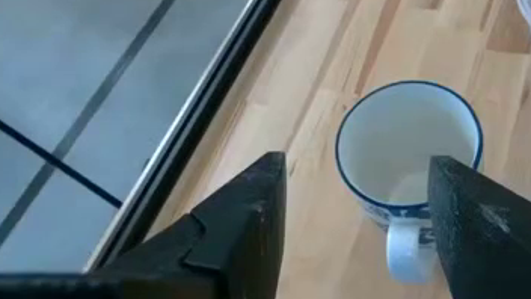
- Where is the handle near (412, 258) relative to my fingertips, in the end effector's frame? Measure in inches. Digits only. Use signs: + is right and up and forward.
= (+1.6, -4.8, +5.0)
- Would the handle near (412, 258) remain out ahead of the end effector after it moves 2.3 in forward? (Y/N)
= Y
